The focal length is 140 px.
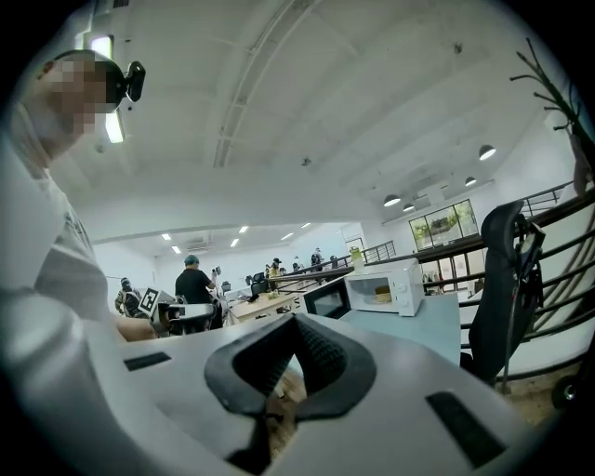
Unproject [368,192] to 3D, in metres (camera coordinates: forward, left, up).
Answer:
(5.084, -2.821, 2.011)

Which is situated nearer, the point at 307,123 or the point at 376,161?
the point at 307,123

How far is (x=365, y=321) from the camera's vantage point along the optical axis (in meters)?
0.694

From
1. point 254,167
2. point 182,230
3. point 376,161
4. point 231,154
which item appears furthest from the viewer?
point 376,161

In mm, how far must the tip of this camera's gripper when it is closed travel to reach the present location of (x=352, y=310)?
949

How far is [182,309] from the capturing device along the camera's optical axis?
0.233 m

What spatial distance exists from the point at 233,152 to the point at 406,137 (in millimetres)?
4274

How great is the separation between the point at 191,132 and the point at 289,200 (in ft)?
7.821

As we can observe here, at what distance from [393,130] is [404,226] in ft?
15.865

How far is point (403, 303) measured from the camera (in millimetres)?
564

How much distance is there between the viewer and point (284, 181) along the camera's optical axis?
3285 millimetres

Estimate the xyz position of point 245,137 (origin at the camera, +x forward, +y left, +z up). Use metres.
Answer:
(2.171, 0.966, 1.982)

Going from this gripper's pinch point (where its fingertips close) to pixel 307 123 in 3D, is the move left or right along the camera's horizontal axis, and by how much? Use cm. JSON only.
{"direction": "right", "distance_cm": 19.2}

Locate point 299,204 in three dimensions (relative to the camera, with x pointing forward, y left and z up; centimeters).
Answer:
(345.8, -5.2, 98.8)

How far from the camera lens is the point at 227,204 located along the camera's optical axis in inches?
96.30

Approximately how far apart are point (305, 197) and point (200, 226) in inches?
100.53

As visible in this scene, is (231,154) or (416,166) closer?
(231,154)

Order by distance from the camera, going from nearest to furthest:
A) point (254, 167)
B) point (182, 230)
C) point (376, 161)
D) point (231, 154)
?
point (182, 230) → point (231, 154) → point (254, 167) → point (376, 161)

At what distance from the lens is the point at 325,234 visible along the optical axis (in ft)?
19.144

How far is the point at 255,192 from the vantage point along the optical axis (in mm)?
2818

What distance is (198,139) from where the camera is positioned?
1.756 meters

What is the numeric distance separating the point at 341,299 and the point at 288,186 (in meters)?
3.100

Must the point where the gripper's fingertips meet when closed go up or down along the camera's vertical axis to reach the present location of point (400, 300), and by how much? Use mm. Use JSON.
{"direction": "down", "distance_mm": 236}

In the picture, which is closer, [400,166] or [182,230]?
[182,230]

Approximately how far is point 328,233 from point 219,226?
4392mm

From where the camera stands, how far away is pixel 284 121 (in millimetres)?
2086

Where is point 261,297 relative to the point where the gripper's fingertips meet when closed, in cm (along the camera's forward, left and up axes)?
(212.0, 59.4, -85.9)
